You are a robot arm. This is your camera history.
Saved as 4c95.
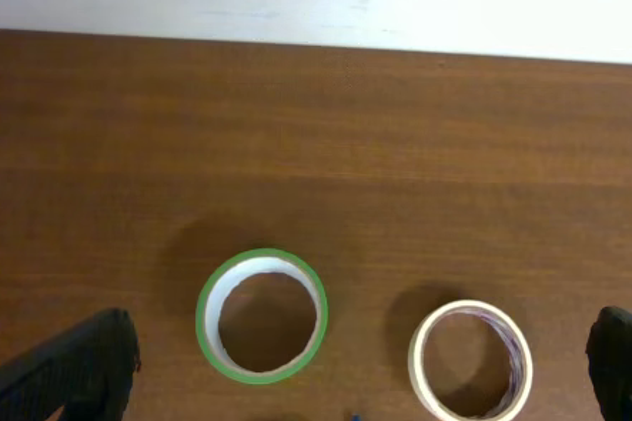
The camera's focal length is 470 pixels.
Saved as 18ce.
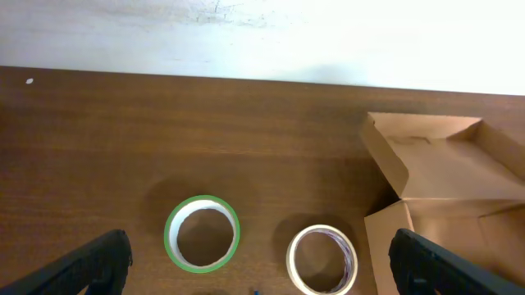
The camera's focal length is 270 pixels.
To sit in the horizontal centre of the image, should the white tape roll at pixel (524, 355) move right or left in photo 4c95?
left
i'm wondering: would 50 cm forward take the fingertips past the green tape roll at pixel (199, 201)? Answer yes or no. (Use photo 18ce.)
Yes
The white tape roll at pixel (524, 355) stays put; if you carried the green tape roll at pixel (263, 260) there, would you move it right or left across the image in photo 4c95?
right
